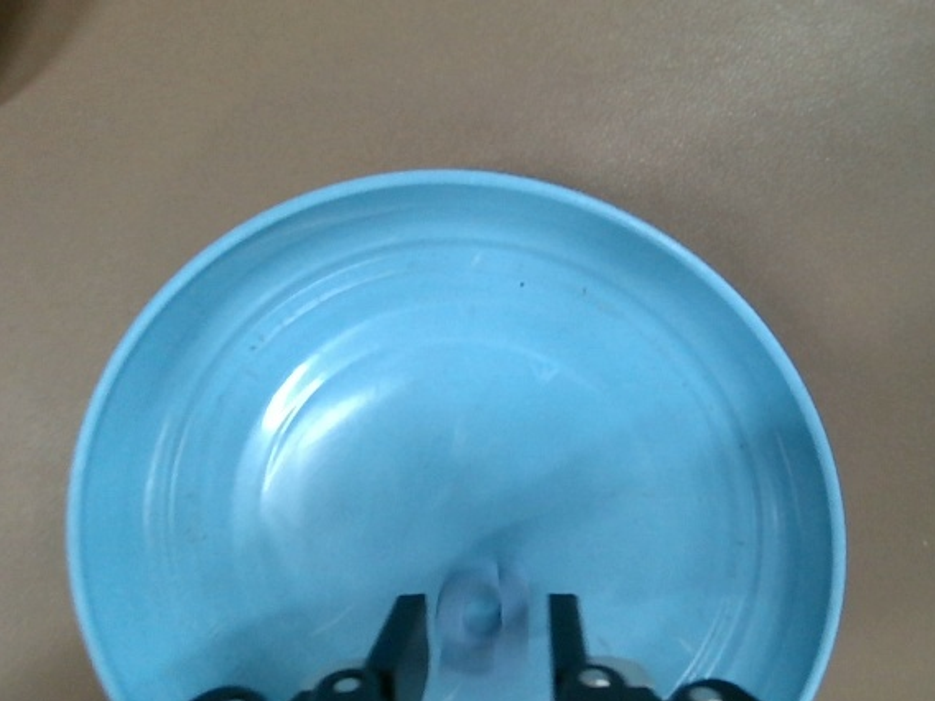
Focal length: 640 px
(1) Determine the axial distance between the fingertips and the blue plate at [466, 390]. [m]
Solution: approx. 0.020 meters
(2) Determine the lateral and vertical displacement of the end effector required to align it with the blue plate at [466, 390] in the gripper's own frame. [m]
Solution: 0.006 meters left, 0.060 meters up
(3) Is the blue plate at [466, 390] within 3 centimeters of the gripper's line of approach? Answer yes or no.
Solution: no
